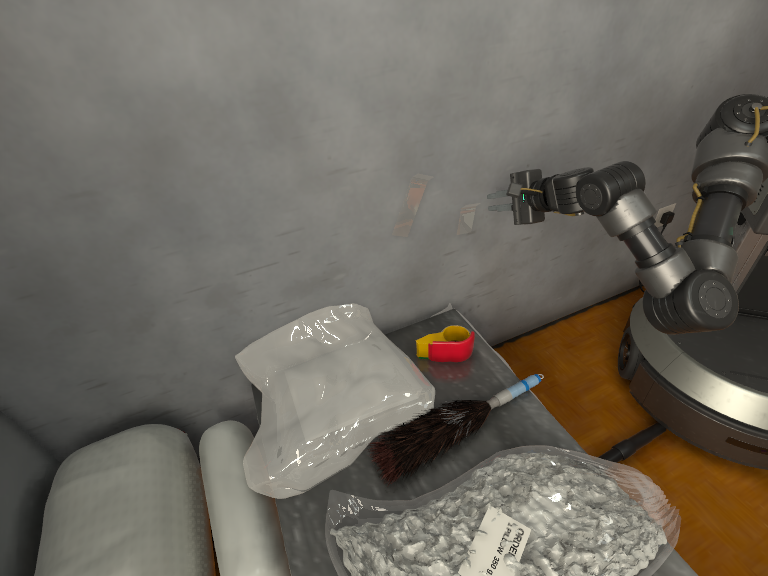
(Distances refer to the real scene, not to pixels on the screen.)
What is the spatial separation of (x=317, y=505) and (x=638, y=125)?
1262 millimetres

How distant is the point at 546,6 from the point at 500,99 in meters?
0.186

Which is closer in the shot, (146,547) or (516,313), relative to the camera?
(146,547)

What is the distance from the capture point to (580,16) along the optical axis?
854 millimetres

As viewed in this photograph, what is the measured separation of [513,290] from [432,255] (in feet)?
1.256

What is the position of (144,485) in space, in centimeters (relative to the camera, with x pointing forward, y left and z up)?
(78.3, 47.3, -39.0)

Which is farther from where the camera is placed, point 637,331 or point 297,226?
point 637,331

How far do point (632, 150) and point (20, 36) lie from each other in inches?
53.66

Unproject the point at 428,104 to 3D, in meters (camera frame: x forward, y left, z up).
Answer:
(0.824, -0.092, 0.381)

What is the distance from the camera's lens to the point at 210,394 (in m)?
1.016

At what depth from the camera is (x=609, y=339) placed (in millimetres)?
1401

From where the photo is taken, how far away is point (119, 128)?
2.087 feet

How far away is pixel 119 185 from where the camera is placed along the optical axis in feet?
2.230

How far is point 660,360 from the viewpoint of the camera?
1.055 meters

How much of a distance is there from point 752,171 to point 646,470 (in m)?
0.768

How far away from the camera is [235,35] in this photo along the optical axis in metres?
0.631

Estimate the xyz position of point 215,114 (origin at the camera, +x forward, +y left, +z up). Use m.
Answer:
(0.679, 0.288, 0.297)

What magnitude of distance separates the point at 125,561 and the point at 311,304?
58.4cm

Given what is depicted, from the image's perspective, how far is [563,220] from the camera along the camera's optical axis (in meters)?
1.200

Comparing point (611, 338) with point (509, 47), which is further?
point (611, 338)

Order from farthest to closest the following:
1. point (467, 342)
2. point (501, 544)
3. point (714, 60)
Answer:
point (714, 60) → point (467, 342) → point (501, 544)

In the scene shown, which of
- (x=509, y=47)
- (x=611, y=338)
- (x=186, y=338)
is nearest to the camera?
(x=509, y=47)

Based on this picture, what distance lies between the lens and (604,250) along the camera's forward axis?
4.514 ft
